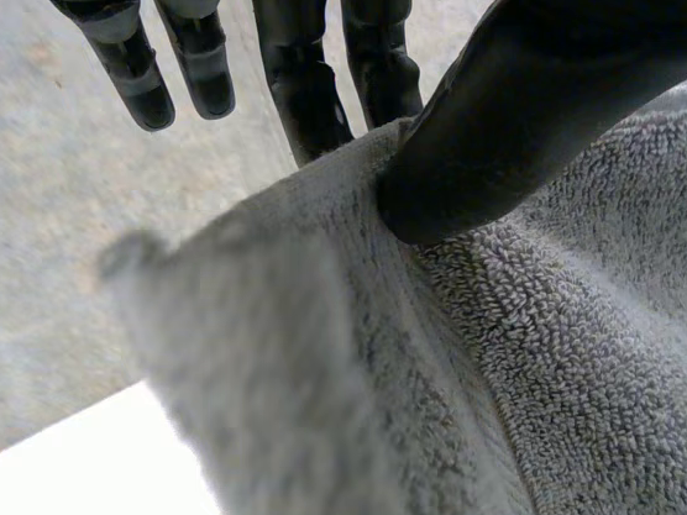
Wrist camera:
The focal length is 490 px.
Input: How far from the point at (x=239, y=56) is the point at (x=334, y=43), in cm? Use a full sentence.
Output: Measured in 3D, the distance from the point at (x=334, y=43) to the point at (x=239, y=56) is 14.8 cm.
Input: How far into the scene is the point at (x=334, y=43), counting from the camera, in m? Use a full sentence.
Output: The distance between the lens and the point at (x=334, y=43) is 0.722 m.
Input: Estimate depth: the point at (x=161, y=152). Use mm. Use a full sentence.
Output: The camera is separated from the point at (x=161, y=152) by 632 mm.
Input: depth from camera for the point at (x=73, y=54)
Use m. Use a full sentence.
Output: The camera sees the point at (x=73, y=54) at a depth of 0.580 m.
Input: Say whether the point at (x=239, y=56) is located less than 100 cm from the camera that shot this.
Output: Yes.
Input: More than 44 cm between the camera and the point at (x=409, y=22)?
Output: Yes.
